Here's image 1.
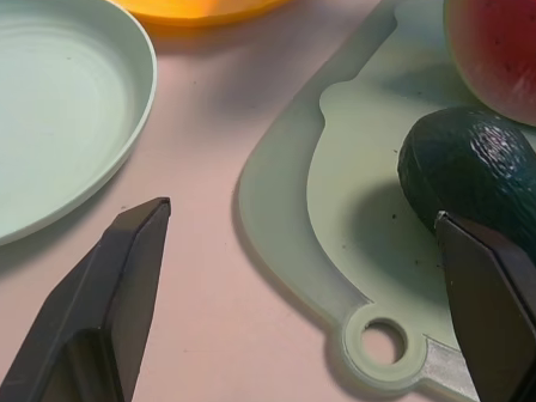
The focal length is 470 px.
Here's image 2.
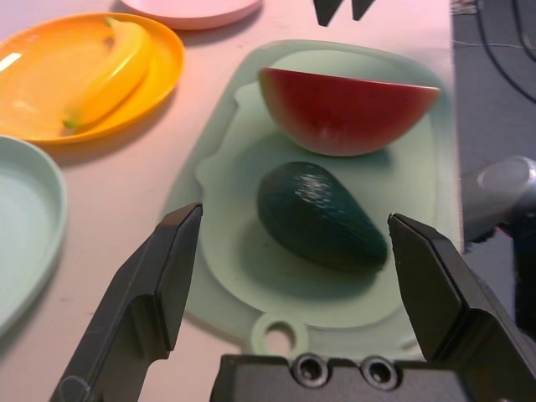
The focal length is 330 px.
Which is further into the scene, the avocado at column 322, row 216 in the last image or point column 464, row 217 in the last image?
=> Point column 464, row 217 in the last image
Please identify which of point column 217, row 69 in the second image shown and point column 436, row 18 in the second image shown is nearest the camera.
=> Point column 217, row 69 in the second image shown
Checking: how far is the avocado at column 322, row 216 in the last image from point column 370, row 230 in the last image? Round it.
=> 3cm
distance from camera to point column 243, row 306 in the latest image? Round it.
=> 19cm
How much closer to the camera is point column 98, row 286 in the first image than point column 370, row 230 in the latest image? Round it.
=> 9cm
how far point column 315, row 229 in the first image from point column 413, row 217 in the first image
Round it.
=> 4cm
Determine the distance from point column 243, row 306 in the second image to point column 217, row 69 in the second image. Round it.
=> 24cm
